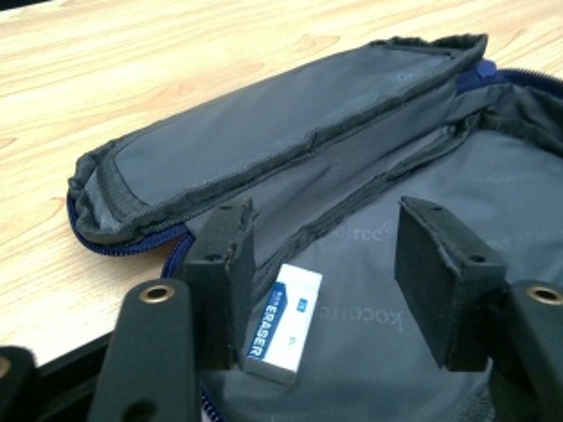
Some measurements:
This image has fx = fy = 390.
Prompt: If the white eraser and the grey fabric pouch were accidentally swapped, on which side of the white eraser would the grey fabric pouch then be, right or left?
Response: left

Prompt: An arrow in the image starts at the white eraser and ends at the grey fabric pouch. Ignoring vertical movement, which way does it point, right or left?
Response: right

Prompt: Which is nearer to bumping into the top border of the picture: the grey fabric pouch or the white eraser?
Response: the grey fabric pouch

